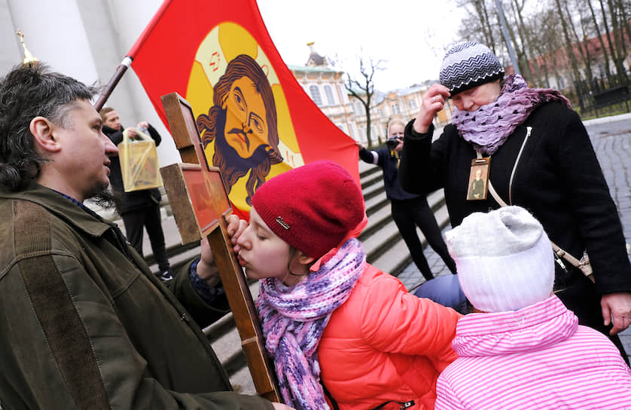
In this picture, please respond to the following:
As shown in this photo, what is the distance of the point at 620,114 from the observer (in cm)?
1942

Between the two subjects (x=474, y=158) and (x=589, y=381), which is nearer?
(x=589, y=381)

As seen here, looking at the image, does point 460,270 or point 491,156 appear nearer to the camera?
point 460,270

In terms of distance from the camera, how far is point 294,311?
1461 mm

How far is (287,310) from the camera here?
1479mm

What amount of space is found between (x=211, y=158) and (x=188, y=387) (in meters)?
1.73

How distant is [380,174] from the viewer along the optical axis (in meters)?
11.8

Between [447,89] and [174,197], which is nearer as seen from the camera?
[174,197]

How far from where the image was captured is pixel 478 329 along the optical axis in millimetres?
1322

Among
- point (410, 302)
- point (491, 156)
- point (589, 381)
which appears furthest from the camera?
point (491, 156)

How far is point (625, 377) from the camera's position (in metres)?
1.24

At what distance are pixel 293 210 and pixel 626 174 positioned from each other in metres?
8.93

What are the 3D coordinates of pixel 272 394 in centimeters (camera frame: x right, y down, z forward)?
(-13, 58, 131)

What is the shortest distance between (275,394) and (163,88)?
2.13m

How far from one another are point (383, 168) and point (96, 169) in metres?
4.39

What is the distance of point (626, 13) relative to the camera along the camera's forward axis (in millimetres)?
25344

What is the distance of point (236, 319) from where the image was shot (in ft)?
4.25

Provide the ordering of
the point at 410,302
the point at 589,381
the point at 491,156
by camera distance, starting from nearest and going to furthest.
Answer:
the point at 589,381, the point at 410,302, the point at 491,156

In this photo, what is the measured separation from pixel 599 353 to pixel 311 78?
45445 mm

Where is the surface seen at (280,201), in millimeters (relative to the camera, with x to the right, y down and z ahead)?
(-118, -11, 1440)

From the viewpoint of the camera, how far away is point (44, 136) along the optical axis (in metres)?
1.34

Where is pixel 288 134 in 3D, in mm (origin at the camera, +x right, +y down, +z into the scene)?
(-225, -577, 3490)

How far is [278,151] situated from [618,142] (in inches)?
499
